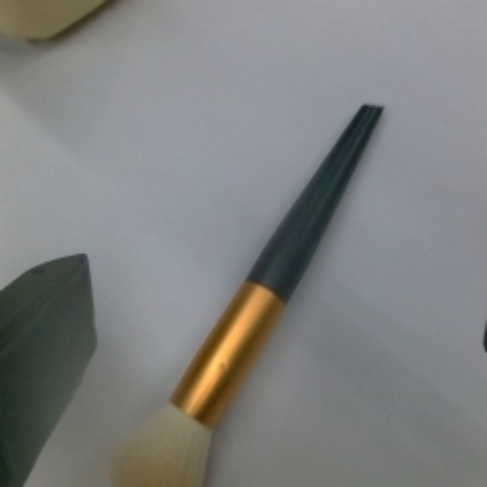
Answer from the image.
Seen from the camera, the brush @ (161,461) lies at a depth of 12 cm.
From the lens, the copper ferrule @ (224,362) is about 14 cm away.
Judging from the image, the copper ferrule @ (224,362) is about 4 cm long.
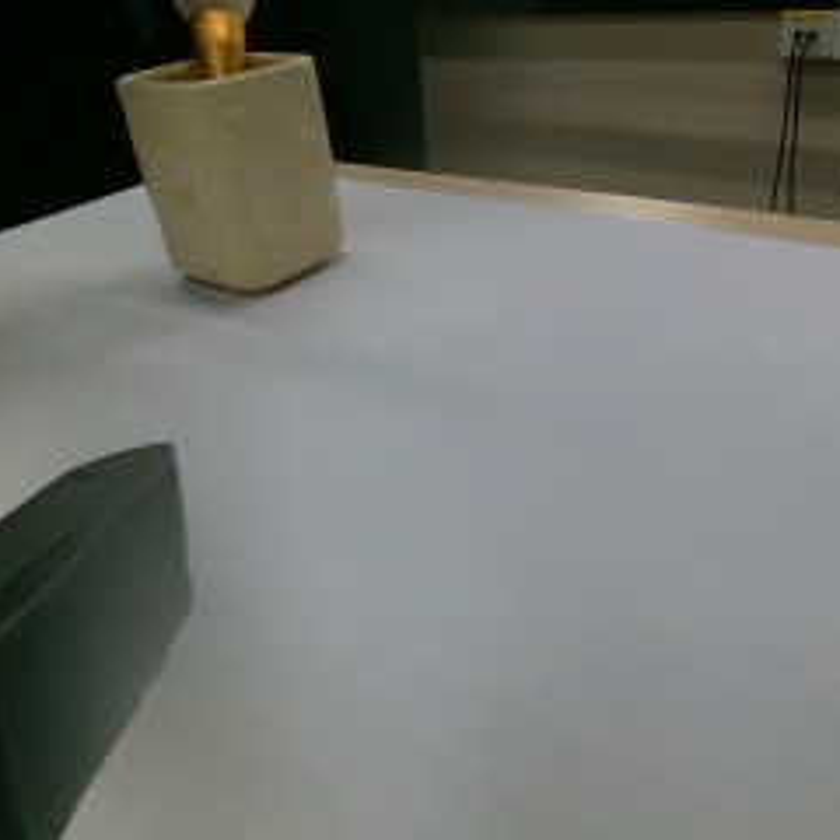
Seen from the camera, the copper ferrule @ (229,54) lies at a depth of 41 cm.
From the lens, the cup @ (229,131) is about 36 cm away.
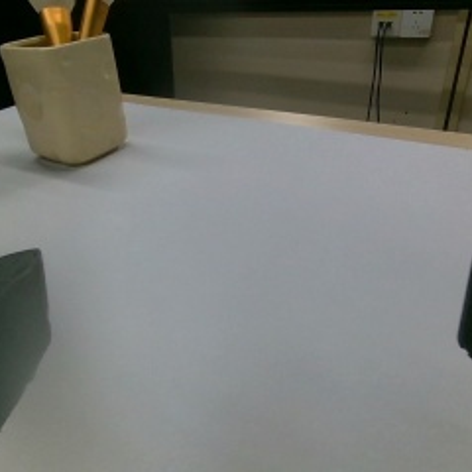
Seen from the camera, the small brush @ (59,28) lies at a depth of 41 cm.
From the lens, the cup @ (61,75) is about 36 cm away.
